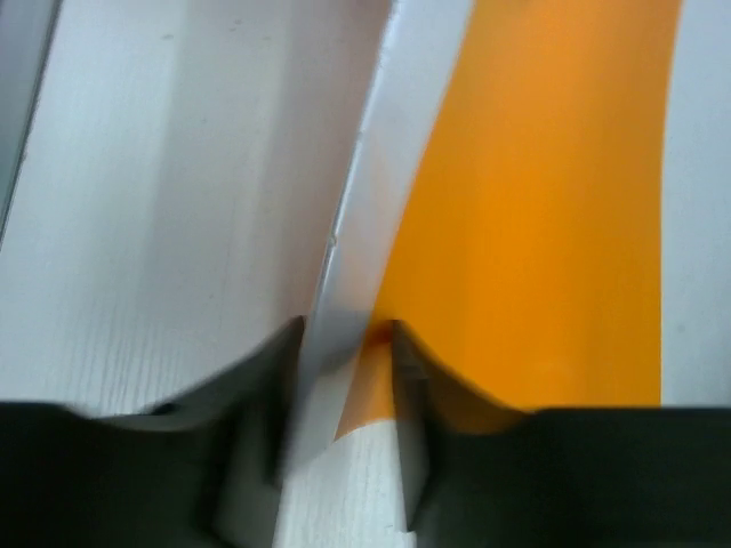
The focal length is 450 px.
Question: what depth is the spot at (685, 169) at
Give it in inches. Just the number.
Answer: 10.9

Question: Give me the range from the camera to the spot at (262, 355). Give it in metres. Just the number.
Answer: 0.108

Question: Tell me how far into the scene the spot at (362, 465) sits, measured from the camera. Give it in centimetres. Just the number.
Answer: 20.1

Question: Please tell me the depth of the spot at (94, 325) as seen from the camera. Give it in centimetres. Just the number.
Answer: 18.3

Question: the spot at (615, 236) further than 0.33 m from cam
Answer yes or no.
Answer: No

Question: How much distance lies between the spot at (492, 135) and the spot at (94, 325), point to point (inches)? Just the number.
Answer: 8.2

